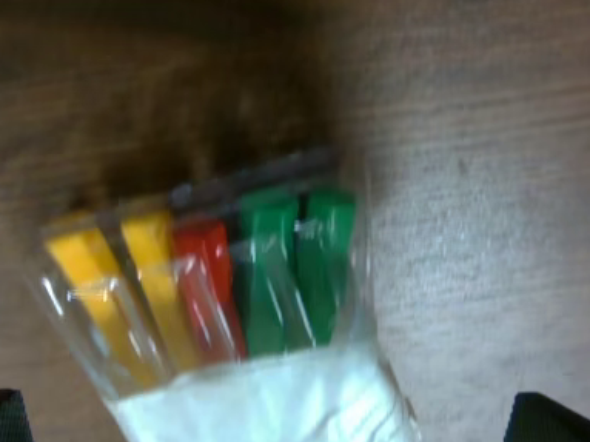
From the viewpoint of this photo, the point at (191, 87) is 103 mm away.
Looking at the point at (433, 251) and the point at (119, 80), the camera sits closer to the point at (119, 80).
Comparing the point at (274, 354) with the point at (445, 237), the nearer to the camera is the point at (274, 354).
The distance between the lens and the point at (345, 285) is 105 mm.
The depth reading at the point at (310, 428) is 108 mm.
